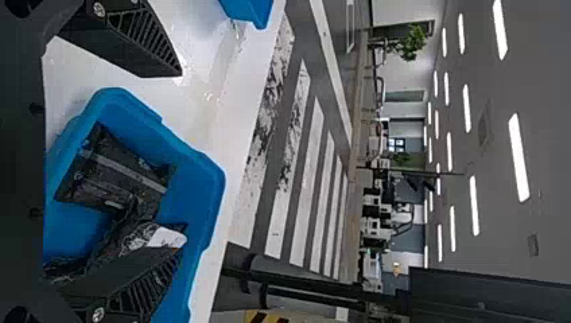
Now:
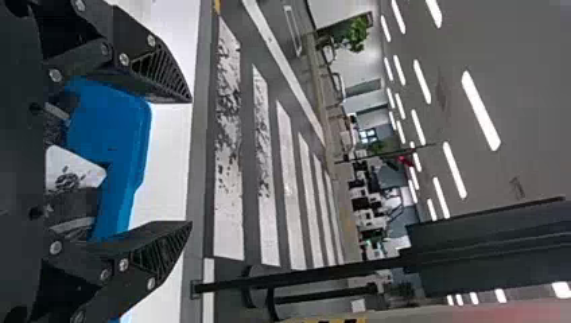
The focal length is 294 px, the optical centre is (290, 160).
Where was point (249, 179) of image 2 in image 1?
[272, 172]
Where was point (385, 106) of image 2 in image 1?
[422, 120]
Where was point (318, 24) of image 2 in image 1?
[376, 22]
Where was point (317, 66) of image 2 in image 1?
[363, 66]
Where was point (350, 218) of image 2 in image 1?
[356, 223]
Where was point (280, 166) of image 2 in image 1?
[304, 163]
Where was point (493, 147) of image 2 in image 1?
[521, 198]
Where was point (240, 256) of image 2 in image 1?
[247, 244]
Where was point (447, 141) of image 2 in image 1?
[475, 176]
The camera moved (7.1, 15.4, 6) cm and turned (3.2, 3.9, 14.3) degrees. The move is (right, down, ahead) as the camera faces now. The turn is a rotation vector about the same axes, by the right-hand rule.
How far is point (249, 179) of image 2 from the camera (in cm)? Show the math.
Match in image 1: (272, 172)
Lens distortion: small
Corrected for the turn = (272, 172) rotated by (-3.2, -3.9, -14.3) degrees = (258, 195)
Shift in y = 195 - 179 = 16 px
Pixels from centre = 195 - 160 = 35 px
Depth = (focal length × move down - pixels from centre × move ahead) / shift = (294 × 15.4 - 35 × 6) / 16 = (4527.6 - 210) / 16 = 4317.6 / 16 = 269.9 cm
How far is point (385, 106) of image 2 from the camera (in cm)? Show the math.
Match in image 1: (422, 120)
Lens distortion: small
Corrected for the turn = (422, 120) rotated by (-3.2, -3.9, -14.3) degrees = (386, 110)
Shift in y = 110 - 106 = 4 px, too small to triangulate
Depth by eye ≈ 1108.9 cm
